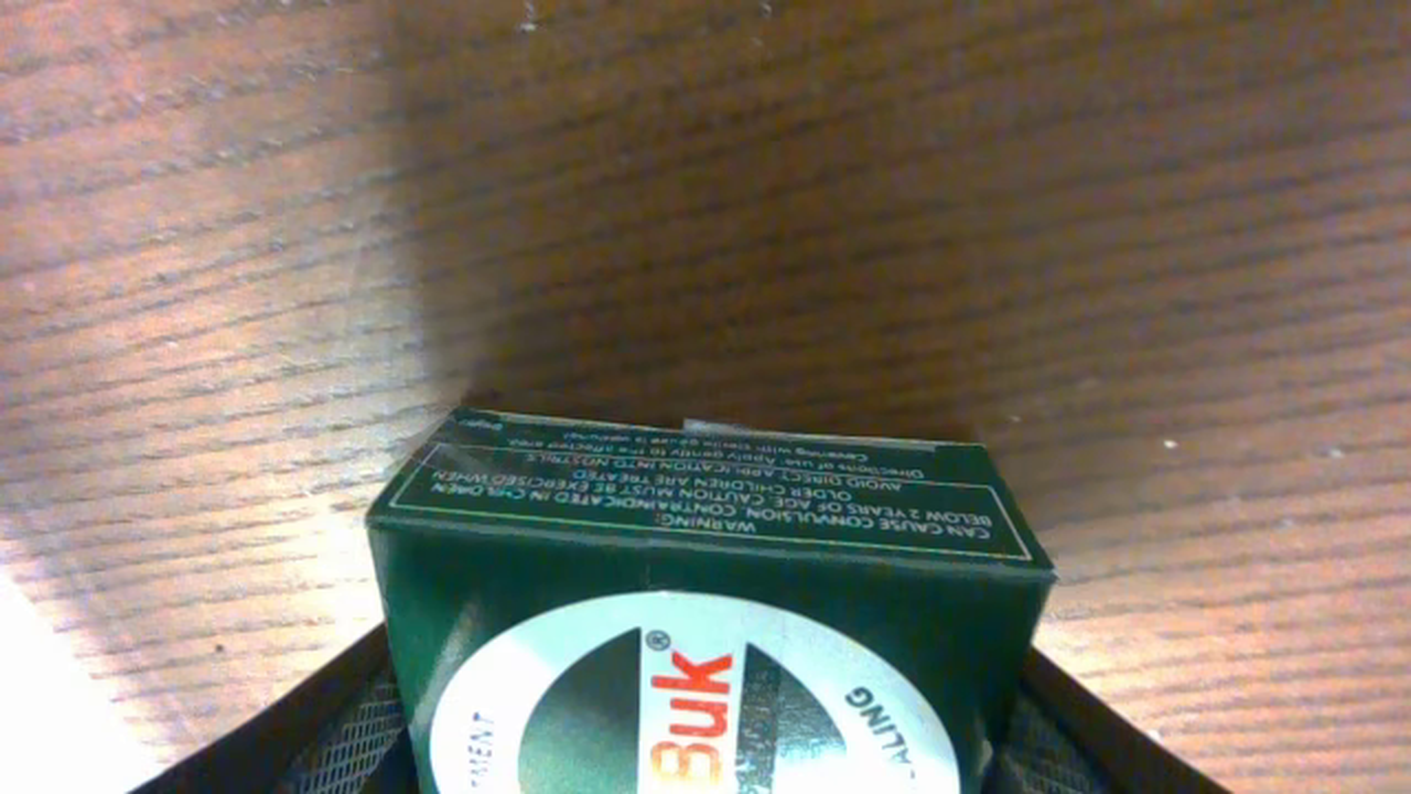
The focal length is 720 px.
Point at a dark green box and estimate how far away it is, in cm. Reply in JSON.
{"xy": [708, 609], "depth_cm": 6.6}
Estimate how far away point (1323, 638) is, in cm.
9.4
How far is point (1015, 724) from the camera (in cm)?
7.3
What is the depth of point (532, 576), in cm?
6.6
